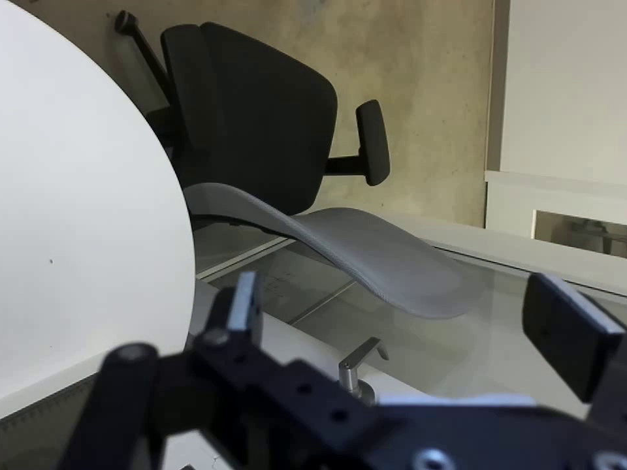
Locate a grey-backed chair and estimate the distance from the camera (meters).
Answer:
(398, 261), 0.961 meters

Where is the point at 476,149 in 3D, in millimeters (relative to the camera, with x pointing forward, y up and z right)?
(3515, 624, 1181)

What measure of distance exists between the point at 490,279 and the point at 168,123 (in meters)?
0.93

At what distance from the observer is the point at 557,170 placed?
11.766ft

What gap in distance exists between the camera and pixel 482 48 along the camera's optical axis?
10.493 ft

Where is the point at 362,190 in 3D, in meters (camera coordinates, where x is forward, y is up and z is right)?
(2.538, 0.237, 0.256)

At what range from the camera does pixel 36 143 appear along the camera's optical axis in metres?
0.65

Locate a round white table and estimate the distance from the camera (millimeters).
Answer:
[33, 183], 660 millimeters

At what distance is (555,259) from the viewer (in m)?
1.33

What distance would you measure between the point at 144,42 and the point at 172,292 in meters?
0.87

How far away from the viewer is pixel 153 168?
2.576 feet

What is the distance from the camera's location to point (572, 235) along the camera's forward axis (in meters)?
4.01

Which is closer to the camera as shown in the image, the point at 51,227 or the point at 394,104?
the point at 51,227

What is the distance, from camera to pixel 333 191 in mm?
2358

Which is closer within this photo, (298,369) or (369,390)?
(298,369)

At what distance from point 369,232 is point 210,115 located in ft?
1.45

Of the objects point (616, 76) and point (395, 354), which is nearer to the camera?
point (395, 354)

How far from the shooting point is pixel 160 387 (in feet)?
0.33

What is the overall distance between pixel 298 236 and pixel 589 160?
3237mm
